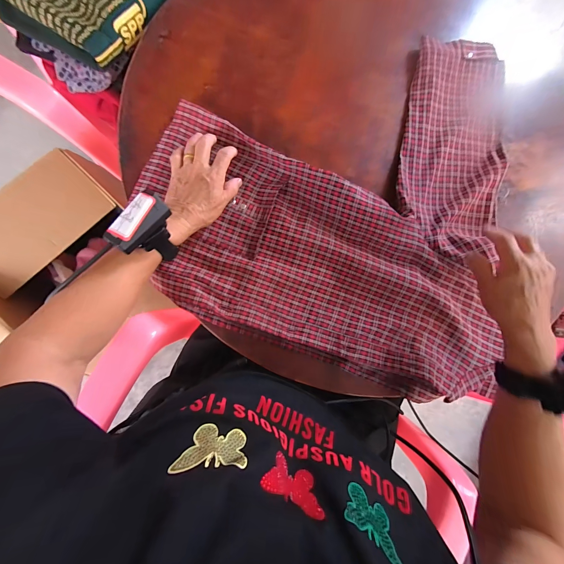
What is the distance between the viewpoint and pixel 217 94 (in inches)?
16.44

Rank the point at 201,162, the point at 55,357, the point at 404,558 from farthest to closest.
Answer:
the point at 201,162 > the point at 55,357 > the point at 404,558

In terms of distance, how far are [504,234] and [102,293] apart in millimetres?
480

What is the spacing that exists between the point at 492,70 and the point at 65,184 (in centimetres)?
86.0

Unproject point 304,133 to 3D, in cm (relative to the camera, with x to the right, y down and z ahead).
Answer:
(3.7, -24.0, 42.6)

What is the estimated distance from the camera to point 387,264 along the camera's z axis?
0.395m

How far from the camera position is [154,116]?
1.330 ft

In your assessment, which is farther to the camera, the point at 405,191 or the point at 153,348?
the point at 405,191

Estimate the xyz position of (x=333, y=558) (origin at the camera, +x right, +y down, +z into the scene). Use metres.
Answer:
(0.032, 0.172, 0.164)

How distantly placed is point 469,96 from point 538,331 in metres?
0.415

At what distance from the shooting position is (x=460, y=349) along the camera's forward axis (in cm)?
40.0

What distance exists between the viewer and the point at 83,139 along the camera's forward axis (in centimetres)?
42.1

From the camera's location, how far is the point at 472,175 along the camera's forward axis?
0.439 metres

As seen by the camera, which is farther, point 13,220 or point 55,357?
point 13,220

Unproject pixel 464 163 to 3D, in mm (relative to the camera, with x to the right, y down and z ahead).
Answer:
(309, -201, 445)

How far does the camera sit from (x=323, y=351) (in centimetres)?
38.1

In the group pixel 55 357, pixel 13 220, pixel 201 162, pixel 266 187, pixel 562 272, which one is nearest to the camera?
pixel 55 357

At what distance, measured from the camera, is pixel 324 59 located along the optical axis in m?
0.433

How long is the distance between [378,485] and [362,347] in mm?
169

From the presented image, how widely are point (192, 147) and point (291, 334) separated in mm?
299

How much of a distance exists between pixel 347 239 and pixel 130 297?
30.7 cm

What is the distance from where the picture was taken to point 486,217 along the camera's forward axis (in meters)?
0.429

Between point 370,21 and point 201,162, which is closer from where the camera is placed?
point 201,162
